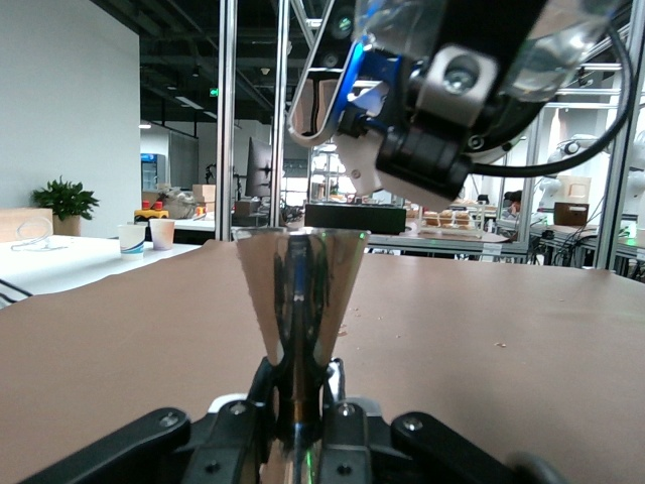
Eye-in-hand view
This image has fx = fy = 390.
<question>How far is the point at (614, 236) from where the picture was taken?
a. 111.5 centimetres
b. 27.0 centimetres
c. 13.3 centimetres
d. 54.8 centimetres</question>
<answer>a</answer>
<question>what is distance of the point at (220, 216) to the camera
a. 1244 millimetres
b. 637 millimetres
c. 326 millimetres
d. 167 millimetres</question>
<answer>a</answer>
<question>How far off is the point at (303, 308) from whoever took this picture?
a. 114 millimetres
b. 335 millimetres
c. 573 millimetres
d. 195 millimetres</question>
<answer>a</answer>
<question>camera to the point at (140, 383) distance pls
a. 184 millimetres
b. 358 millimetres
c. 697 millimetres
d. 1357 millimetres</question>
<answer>b</answer>
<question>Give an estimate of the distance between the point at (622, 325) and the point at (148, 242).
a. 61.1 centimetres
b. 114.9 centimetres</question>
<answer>b</answer>
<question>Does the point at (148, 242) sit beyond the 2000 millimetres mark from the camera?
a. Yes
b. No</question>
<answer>b</answer>
